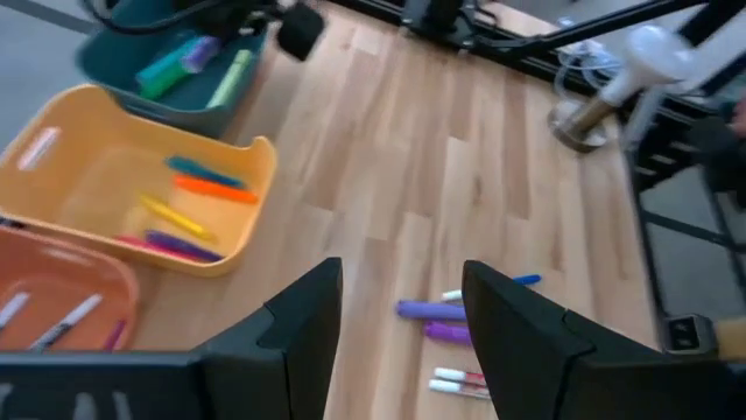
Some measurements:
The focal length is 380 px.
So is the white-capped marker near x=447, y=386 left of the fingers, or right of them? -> Right
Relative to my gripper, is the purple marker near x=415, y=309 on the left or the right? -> Right
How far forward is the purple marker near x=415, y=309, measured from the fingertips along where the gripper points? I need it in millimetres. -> 249 mm
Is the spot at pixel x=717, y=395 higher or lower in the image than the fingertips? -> Lower
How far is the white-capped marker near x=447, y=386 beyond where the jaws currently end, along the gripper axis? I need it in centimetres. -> 20.5 cm
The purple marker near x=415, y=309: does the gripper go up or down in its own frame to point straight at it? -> Down
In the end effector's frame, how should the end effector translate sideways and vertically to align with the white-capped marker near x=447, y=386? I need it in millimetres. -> 62 mm right, then 242 mm down
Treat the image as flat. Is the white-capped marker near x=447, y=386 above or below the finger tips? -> Below
